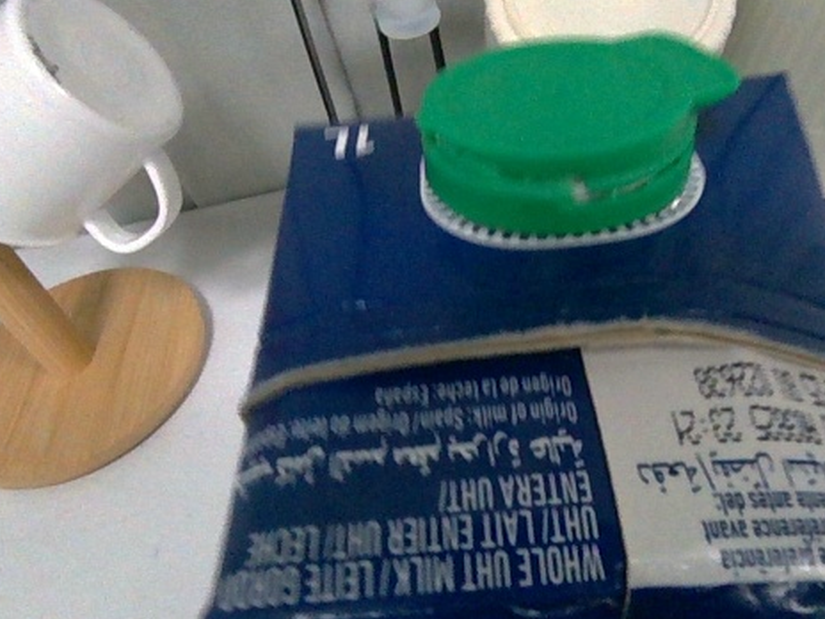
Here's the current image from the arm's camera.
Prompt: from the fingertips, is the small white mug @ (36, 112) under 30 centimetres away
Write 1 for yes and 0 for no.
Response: 1

